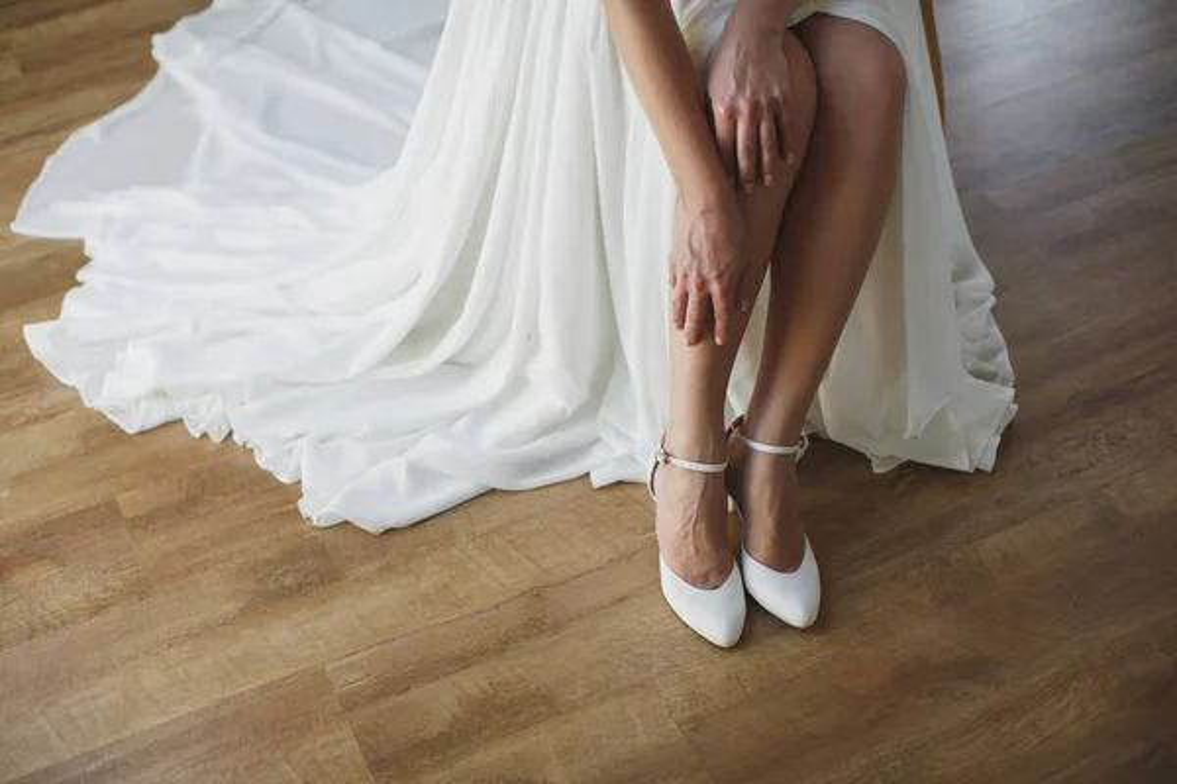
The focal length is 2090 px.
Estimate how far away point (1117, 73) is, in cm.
280.7
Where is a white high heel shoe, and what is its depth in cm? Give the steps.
Pixel: (781, 585)
Endpoints: (742, 418), (795, 626)
Apparent size = sqrt((795 - 742)^2 + (626 - 418)^2) = 215 px
Physical size: about 21.3 cm
Depth = focal length * physical size / apparent size = 2090 * 21.3 / 215 = 207.1 cm
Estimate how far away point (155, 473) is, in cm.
231.6
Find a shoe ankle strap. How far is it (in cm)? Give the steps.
Pixel: (769, 445)
Endpoints: (728, 432), (803, 453)
Apparent size = sqrt((803 - 728)^2 + (453 - 432)^2) = 78 px
Physical size: about 7.9 cm
Depth = focal length * physical size / apparent size = 2090 * 7.9 / 78 = 211.7 cm
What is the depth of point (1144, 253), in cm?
246.5
